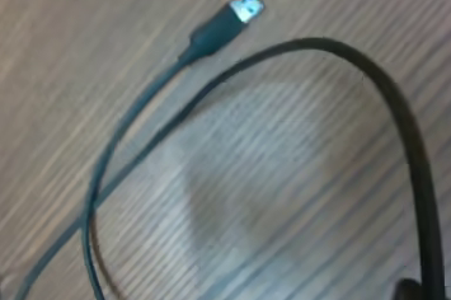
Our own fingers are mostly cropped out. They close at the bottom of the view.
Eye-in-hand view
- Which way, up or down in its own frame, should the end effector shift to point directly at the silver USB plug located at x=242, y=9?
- up
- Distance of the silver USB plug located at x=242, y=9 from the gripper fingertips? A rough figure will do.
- 16 centimeters
